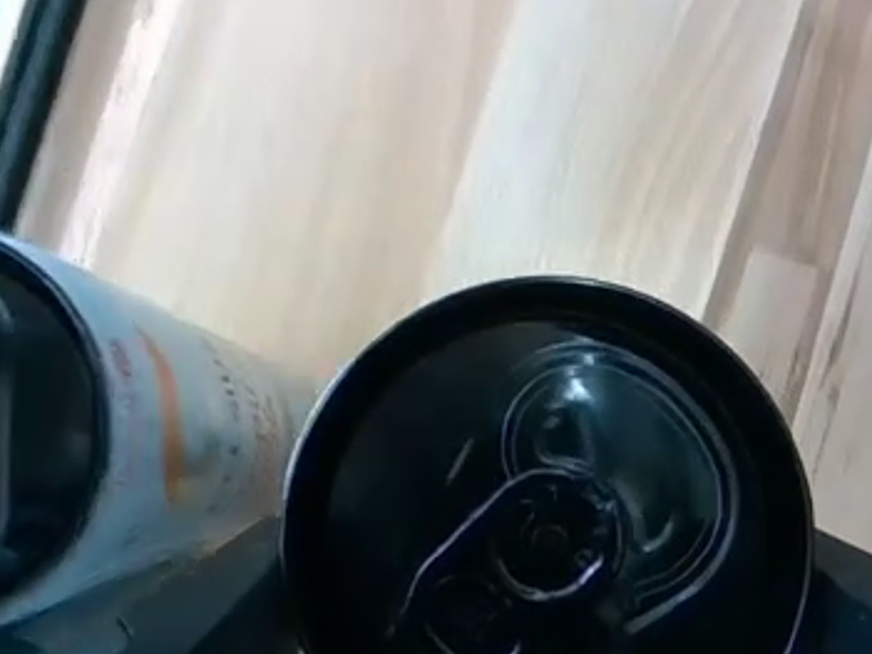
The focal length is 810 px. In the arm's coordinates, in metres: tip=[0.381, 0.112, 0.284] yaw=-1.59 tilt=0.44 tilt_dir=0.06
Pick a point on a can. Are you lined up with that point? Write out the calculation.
Can: pixel (547, 540)
Going straight down, the gripper lands at: (514, 555)
Error right in the picture ≈ 0.003 m
Error up in the picture ≈ 0.002 m
Picture right, in the arm's axes = (cos(yaw), sin(yaw)) = (cos(-1.59), sin(-1.59)) = (-0.019, -1.000)
Picture up, in the arm's axes = (-sin(yaw), cos(yaw)) = (1.000, -0.019)
Move = error right × picture right + error up × picture up = 0.003 × (-0.019, -1.000) + 0.002 × (1.000, -0.019) = (0.002, -0.003) m
New position = tip + move = (0.381, 0.112) + (0.002, -0.003) = (0.383, 0.109) m
Distance to move = √(0.002² + (-0.003)²) = 0.004 m
Lined up (within 0.02 m)? 0.004 < 0.02, so yes
